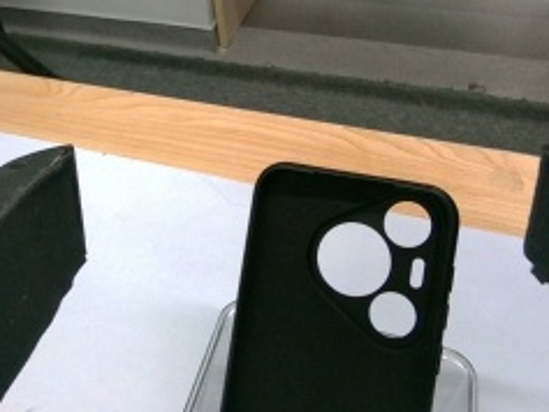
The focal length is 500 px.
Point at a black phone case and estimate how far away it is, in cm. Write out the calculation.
Pixel: (334, 302)
Endpoints: (241, 285), (445, 314)
Apparent size = √((445 - 241)² + (314 - 285)²) = 206 px
True size ≈ 7.8 cm
Distance = focal length · true size / apparent size = 500 · 7.8 / 206 = 18.9 cm
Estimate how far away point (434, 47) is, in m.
1.564
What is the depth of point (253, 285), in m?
0.203
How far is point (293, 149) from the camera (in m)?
0.406
